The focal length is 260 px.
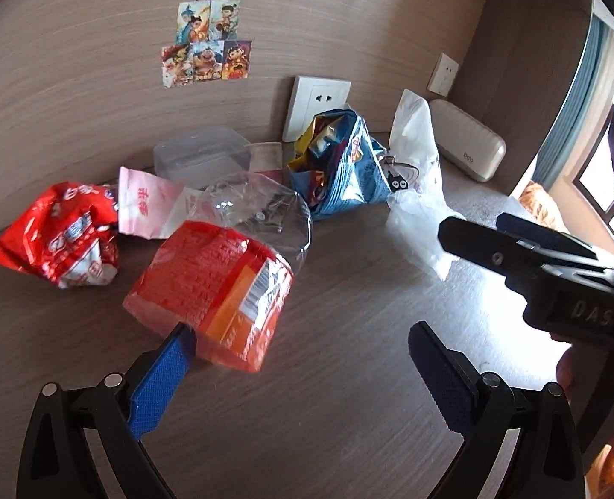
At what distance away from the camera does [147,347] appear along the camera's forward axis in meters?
0.116

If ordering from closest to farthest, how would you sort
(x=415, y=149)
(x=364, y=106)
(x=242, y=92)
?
(x=242, y=92), (x=415, y=149), (x=364, y=106)

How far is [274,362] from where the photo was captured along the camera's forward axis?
13.1 cm

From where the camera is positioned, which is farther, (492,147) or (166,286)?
(492,147)

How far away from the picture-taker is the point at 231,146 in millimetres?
251

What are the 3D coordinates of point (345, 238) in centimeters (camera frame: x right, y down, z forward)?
(3.1, -0.9, 20.9)

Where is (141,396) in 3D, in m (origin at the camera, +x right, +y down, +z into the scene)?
(-0.050, 0.044, 0.058)

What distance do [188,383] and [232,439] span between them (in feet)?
0.119

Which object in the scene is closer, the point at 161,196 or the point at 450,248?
the point at 450,248

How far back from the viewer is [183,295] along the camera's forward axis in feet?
0.332

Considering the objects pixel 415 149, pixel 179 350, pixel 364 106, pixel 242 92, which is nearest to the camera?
pixel 179 350

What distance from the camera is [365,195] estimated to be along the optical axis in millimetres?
200

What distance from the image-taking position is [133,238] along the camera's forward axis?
15.8 centimetres

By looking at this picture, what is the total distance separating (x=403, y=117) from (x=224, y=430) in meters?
0.297

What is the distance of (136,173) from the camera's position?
0.146m

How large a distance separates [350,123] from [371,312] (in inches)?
5.10

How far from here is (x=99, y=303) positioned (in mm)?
122

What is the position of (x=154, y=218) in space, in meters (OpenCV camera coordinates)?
(-0.101, -0.021, 0.153)

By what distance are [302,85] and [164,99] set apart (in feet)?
0.474

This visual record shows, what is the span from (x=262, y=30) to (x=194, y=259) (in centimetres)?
21.8

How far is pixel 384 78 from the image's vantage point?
313mm

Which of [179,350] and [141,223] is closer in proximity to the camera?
[179,350]

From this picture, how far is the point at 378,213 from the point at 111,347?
238 millimetres
